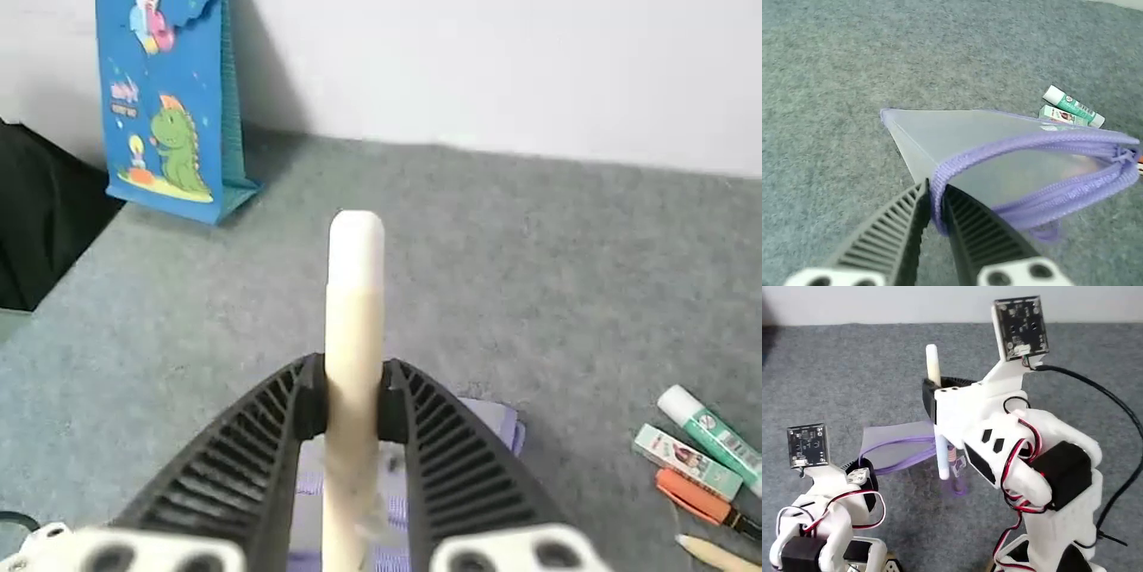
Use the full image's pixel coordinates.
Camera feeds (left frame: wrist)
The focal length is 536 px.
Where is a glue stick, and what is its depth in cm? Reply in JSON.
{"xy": [710, 435], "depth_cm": 33.1}
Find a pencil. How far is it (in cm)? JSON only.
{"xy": [720, 551], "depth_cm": 30.5}
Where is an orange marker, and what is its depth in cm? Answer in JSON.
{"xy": [703, 501], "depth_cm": 31.7}
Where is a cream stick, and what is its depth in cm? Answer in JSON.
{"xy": [354, 297], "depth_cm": 12.2}
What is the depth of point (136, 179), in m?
0.734
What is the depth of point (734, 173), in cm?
46.0
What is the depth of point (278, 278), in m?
0.543
